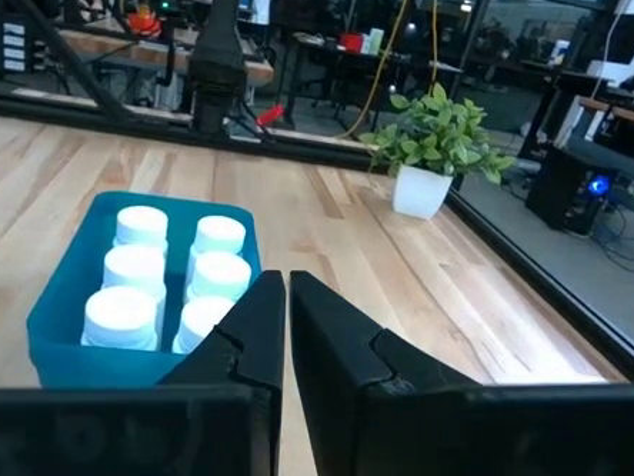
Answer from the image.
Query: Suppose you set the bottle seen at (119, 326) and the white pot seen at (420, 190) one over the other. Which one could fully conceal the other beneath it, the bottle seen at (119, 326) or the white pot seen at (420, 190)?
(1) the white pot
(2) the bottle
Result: (1) the white pot
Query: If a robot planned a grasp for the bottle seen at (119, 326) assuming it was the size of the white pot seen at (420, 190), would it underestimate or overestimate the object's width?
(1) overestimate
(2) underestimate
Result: (1) overestimate
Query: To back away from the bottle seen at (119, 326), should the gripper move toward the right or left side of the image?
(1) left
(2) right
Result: (2) right
